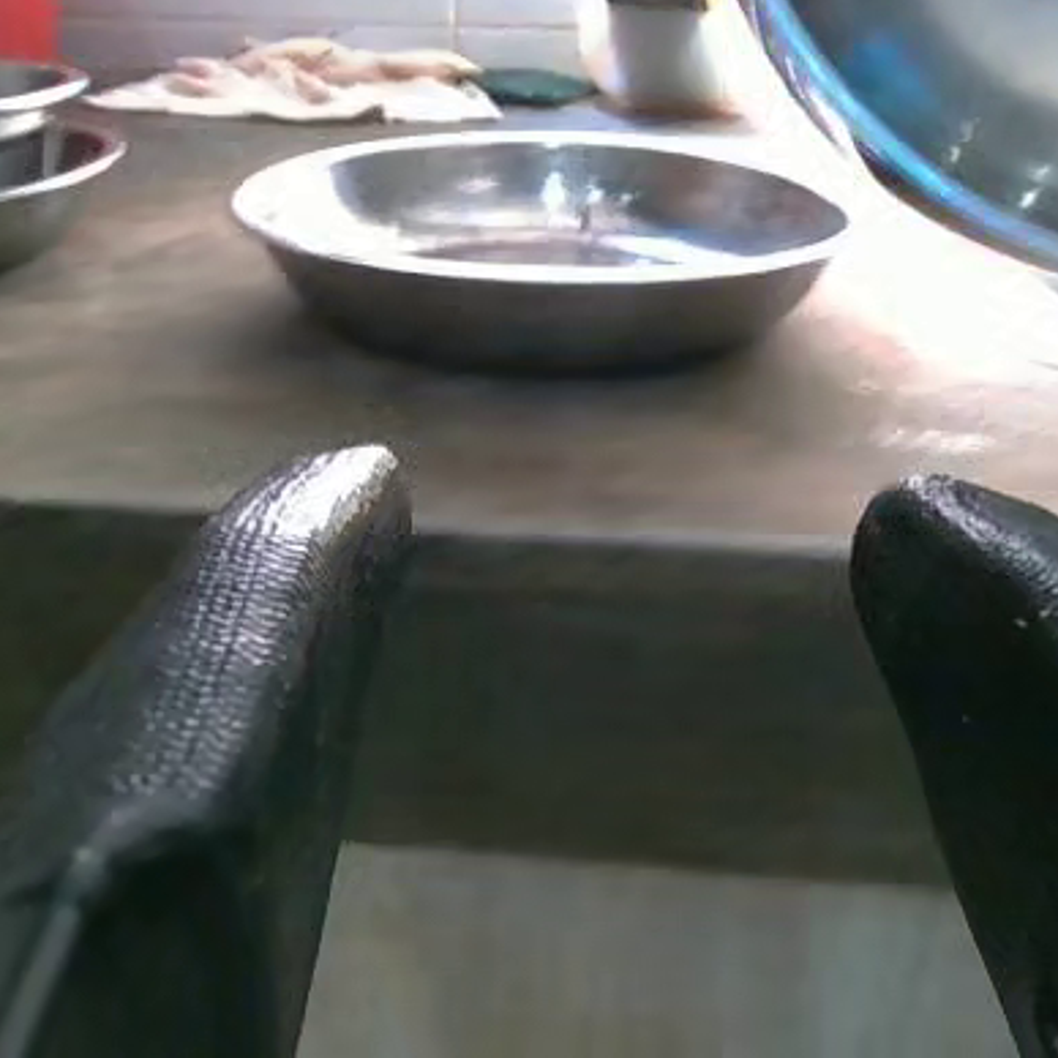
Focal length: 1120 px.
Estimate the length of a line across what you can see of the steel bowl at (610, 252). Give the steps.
Actual span ~ 12.7 cm
Endpoints: (271, 252), (830, 252)
Span in pixels = 830 - 271 = 559 px
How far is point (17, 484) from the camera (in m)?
0.207
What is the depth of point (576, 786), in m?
0.214
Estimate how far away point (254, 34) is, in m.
0.750
